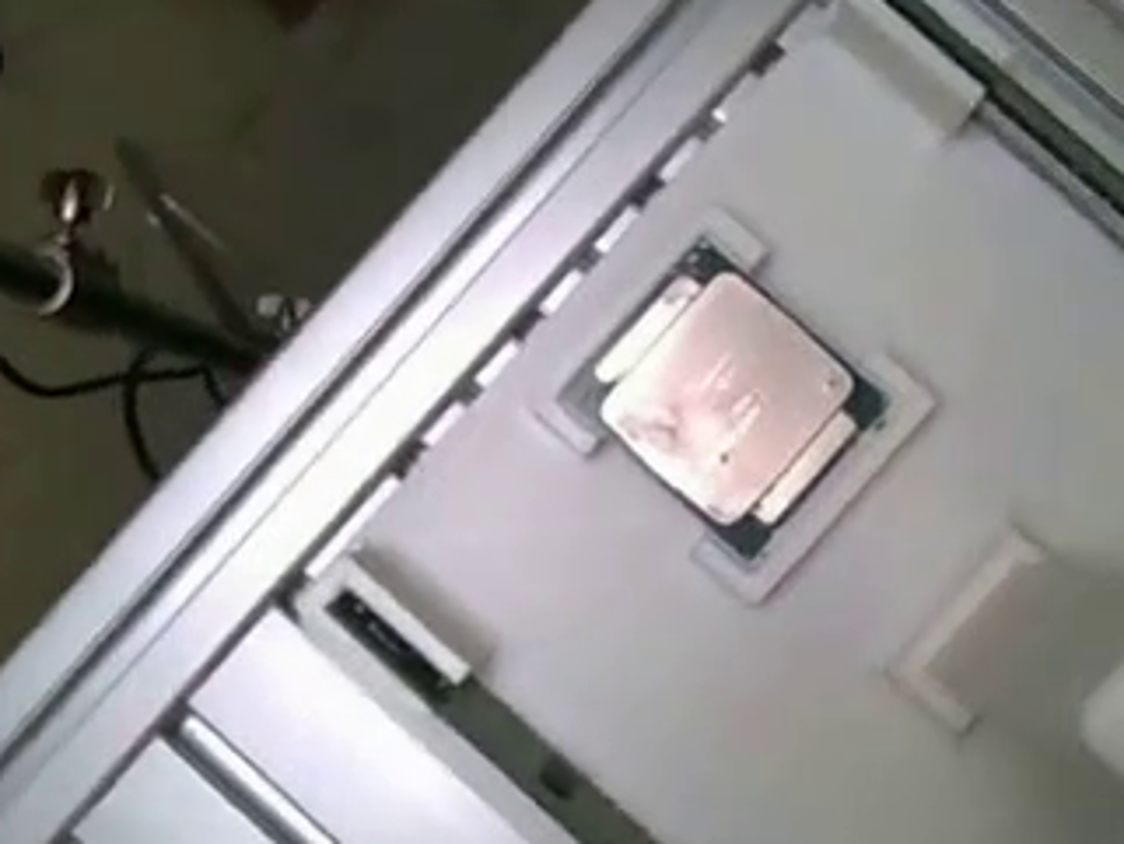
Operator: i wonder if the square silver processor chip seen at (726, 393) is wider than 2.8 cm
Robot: yes
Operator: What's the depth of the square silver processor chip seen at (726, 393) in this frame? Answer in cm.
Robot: 28.6
